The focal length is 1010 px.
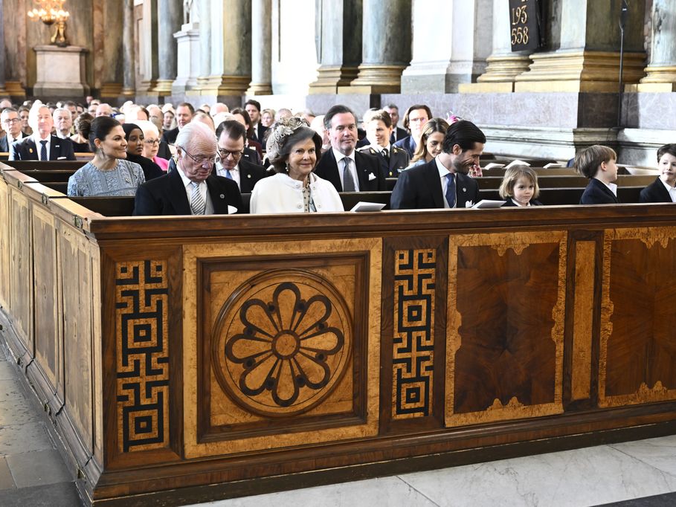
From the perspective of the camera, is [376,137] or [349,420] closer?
[349,420]

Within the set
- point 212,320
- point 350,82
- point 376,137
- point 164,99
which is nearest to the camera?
point 212,320

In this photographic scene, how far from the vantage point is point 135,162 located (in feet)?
23.2

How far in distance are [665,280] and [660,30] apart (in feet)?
19.7

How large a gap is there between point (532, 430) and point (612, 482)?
0.46m

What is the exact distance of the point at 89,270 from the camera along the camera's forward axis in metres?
4.04

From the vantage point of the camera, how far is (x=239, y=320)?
4.08 meters

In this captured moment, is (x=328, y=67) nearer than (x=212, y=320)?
No

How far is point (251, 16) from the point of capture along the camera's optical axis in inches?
811

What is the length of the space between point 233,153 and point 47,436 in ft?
7.95

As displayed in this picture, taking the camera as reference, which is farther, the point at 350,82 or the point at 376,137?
the point at 350,82

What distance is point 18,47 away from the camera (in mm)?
32573

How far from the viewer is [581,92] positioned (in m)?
10.0

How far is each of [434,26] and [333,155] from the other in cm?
695

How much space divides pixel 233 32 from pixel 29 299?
15.5 metres

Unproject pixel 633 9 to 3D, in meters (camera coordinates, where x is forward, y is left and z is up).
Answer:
(10.34, -3.04, 2.51)

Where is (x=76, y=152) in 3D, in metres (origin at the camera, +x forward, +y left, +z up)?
(11.81, 3.05, 1.18)

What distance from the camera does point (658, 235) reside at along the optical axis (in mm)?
4754

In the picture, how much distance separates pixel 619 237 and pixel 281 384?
173 centimetres

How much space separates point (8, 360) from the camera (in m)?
6.43

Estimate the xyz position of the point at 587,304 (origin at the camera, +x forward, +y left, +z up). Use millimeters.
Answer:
(4642, -1153, -235)

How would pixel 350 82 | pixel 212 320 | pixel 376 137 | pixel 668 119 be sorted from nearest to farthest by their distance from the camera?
1. pixel 212 320
2. pixel 376 137
3. pixel 668 119
4. pixel 350 82

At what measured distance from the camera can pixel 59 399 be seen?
490cm
